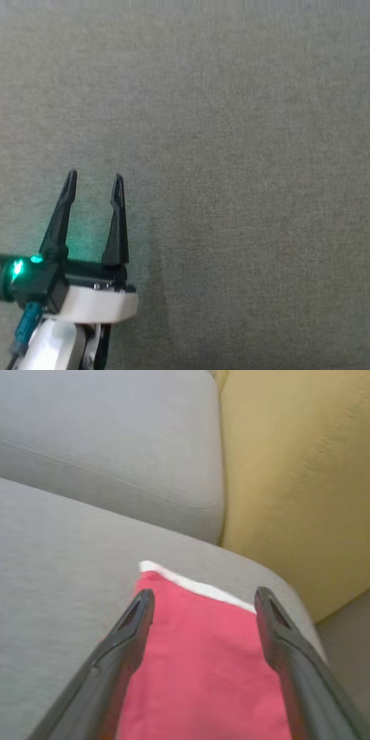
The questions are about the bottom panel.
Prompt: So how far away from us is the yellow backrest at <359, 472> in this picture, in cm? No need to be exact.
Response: Seen from the camera, the yellow backrest at <359, 472> lies at a depth of 32 cm.

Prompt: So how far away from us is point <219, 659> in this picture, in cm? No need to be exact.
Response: Seen from the camera, point <219, 659> lies at a depth of 20 cm.

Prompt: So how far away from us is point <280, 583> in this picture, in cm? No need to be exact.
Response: Seen from the camera, point <280, 583> lies at a depth of 35 cm.

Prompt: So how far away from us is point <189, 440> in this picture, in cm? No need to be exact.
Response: Seen from the camera, point <189, 440> lies at a depth of 59 cm.

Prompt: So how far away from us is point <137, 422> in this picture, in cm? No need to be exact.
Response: Seen from the camera, point <137, 422> lies at a depth of 53 cm.

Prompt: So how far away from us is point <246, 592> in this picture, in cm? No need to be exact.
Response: Seen from the camera, point <246, 592> lies at a depth of 30 cm.

